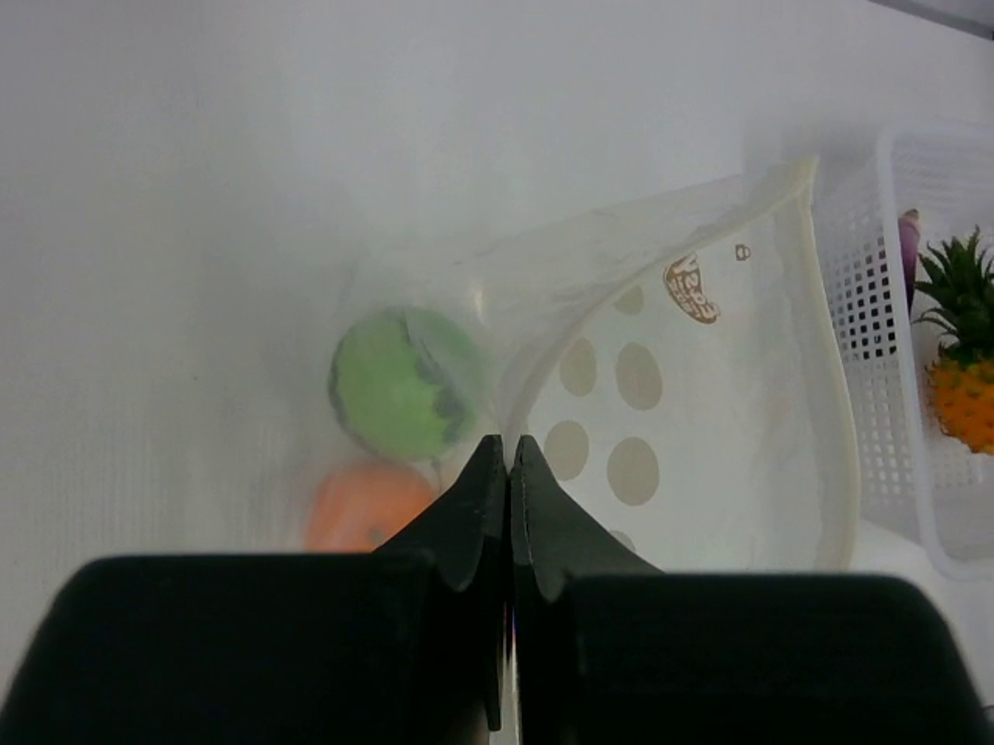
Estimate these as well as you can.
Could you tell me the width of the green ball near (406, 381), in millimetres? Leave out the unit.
102
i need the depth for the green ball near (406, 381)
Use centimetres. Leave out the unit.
39.5
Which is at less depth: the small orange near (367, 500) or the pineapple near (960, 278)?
small orange
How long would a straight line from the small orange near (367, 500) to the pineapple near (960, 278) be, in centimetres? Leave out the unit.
54.8
